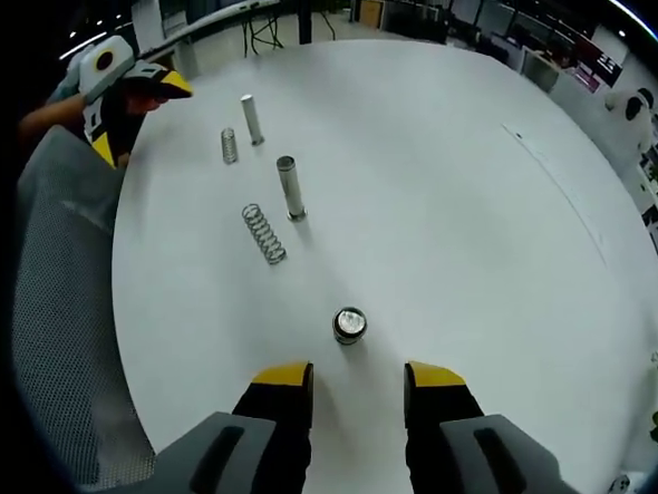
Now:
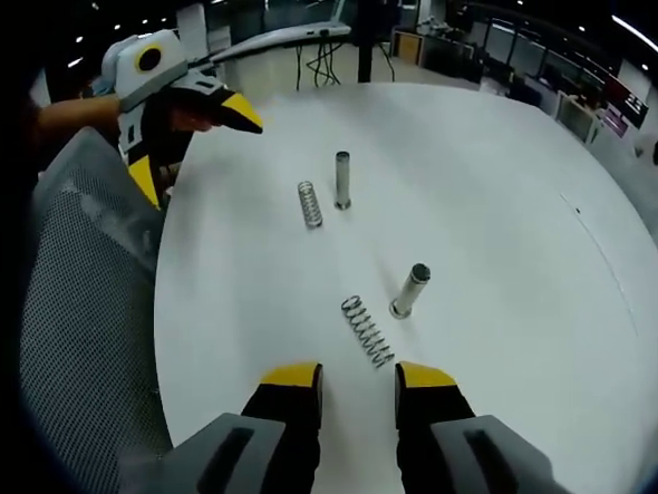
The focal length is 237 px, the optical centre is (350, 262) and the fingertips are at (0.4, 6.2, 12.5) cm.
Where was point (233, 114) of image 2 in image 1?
[171, 88]
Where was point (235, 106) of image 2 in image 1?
[173, 81]
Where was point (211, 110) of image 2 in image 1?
[155, 90]
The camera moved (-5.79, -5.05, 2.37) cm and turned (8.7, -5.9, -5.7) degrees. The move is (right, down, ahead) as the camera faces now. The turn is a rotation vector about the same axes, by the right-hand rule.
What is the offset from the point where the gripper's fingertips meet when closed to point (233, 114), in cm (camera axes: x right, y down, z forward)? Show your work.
Same point in image 1: (171, 88)
Lens distortion: too large to triangulate
Depth by eye ≈ 14.8 cm
Right of the camera ≈ -9.5 cm
Down from the camera ≈ -12.1 cm
From the fingertips = (right, down, depth) − fingertips = (-9.5, -12.1, 14.8) − (0.4, 6.2, 12.5) = (-9.9, -18.3, 2.3) cm
Would closing now pinch that exact spot? no
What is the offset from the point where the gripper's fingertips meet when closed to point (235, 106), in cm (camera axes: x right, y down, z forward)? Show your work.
Same point in image 1: (173, 81)
Lens distortion: too large to triangulate
Depth by eye ≈ 14.5 cm
Right of the camera ≈ -9.3 cm
Down from the camera ≈ -12.7 cm
From the fingertips = (right, down, depth) − fingertips = (-9.3, -12.7, 14.5) − (0.4, 6.2, 12.5) = (-9.7, -18.9, 2.0) cm
Would closing now pinch that exact spot? no
